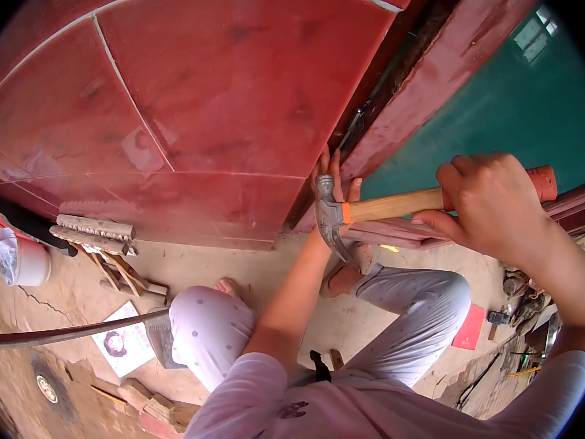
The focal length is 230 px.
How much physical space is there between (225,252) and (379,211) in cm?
66.2

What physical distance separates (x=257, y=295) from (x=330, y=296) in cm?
27.1

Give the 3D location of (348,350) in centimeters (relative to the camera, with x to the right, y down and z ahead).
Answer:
(21.8, 49.7, 73.4)

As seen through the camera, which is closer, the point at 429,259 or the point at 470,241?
the point at 470,241

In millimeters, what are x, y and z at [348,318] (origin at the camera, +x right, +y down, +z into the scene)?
(220, 384, 797)

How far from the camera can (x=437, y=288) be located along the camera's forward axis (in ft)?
1.474

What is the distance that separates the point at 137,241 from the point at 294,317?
76.2cm

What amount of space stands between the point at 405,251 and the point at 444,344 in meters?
0.593

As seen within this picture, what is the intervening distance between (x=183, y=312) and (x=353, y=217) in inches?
10.76

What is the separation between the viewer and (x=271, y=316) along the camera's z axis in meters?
0.350

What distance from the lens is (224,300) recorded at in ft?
1.101

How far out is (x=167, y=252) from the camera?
752 mm

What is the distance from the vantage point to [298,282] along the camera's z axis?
37.1 cm

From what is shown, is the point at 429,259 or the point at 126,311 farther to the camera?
the point at 429,259

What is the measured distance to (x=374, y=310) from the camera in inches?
32.25

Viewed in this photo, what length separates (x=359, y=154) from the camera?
0.960ft

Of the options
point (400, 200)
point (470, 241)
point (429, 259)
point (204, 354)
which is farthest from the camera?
point (429, 259)

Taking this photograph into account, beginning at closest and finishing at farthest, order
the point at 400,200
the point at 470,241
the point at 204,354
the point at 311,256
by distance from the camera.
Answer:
the point at 470,241 → the point at 400,200 → the point at 204,354 → the point at 311,256

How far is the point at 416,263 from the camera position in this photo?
0.905 m

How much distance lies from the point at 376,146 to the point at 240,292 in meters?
0.665

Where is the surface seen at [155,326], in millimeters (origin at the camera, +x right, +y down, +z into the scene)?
(-457, 358, 588)

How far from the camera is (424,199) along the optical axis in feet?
0.635

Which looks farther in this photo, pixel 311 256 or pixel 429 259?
pixel 429 259
